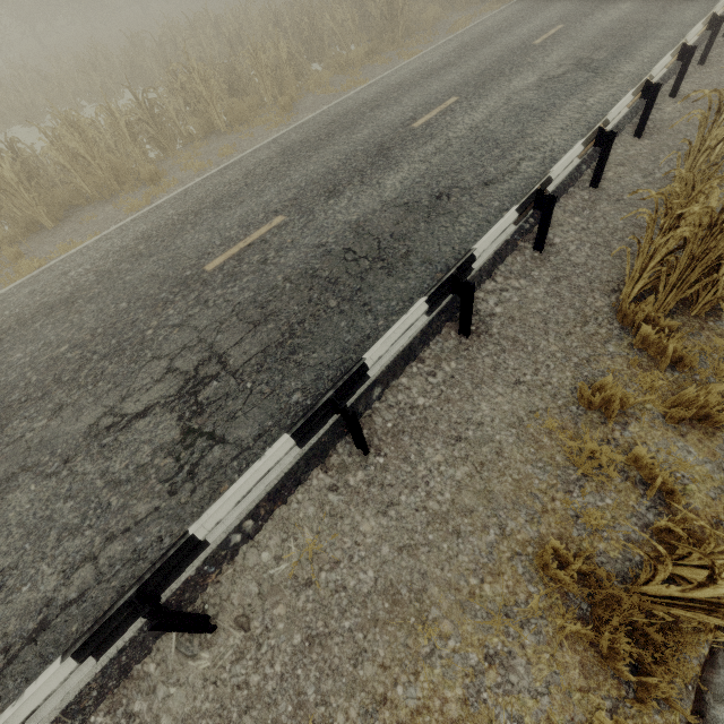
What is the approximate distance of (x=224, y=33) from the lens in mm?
14945

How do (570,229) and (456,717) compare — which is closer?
(456,717)

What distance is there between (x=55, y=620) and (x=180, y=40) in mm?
22624

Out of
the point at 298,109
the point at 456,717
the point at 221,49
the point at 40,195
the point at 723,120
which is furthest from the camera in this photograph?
the point at 221,49

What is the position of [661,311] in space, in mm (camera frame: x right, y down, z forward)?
(3298, -555, 3990)

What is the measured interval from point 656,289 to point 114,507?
6.78 meters

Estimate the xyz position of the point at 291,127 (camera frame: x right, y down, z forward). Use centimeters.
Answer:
(-194, -644, 993)

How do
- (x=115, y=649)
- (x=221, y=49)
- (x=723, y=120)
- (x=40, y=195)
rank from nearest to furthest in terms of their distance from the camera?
(x=115, y=649) < (x=723, y=120) < (x=40, y=195) < (x=221, y=49)

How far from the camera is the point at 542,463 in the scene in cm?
356

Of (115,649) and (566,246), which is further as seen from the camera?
(566,246)

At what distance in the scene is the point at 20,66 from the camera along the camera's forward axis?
58.4 ft

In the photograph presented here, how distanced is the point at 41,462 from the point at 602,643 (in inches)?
224

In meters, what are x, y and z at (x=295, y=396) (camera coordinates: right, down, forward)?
(-0.79, 0.41, 4.30)

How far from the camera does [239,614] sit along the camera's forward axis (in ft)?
10.4

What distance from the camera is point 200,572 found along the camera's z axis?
3.34 metres

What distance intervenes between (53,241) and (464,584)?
1065 centimetres

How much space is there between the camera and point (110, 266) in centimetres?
675

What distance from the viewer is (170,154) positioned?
10.4 metres

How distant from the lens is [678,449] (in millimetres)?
3439

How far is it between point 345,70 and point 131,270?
1121 cm

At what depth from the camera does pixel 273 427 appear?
4098 millimetres

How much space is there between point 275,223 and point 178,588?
5700mm
